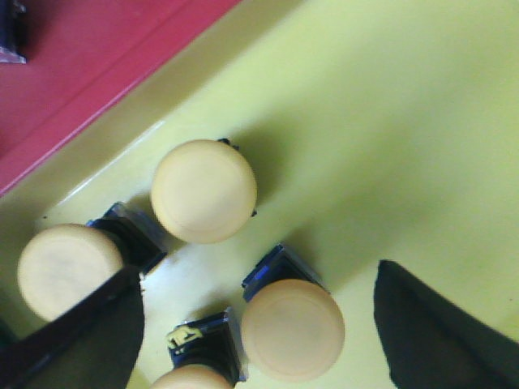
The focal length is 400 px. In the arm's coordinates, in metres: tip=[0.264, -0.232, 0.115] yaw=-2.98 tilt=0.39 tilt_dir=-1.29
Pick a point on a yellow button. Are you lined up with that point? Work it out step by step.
Yellow button: at (293, 322)
Going straight down, the gripper lands at: (274, 252)
Error right in the image ≈ 0.008 m
Error up in the image ≈ -0.018 m
Image right, in the arm's axes = (cos(yaw), sin(yaw)) = (cos(-2.98), sin(-2.98)) = (-0.987, -0.161)
Image up, in the arm's axes = (-sin(yaw), cos(yaw)) = (0.161, -0.987)
Move = error right · image right + error up · image up = 0.008 · (-0.987, -0.161) + (-0.018) · (0.161, -0.987) = (-0.011, 0.016) m
Goal = tip + move = (0.264, -0.232) + (-0.011, 0.016) = (0.253, -0.216) m
Distance to move = √((-0.011)² + 0.016²) = 0.019 m
Lined up (within 0.02 m)? 0.019 < 0.02, so yes
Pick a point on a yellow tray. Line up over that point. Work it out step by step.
Yellow tray: at (370, 113)
Going straight down, the gripper lands at: (274, 252)
Error right in the image ≈ 0.053 m
Error up in the image ≈ 0.072 m
Image right, in the arm's axes = (cos(yaw), sin(yaw)) = (cos(-2.98), sin(-2.98)) = (-0.987, -0.161)
Image up, in the arm's axes = (-sin(yaw), cos(yaw)) = (0.161, -0.987)
Move = error right · image right + error up · image up = 0.053 · (-0.987, -0.161) + 0.072 · (0.161, -0.987) = (-0.041, -0.080) m
Goal = tip + move = (0.264, -0.232) + (-0.041, -0.080) = (0.223, -0.312) m
Distance to move = √((-0.041)² + (-0.080)²) = 0.090 m
Lined up already (within 0.02 m)? 0.090 ≥ 0.02, so no
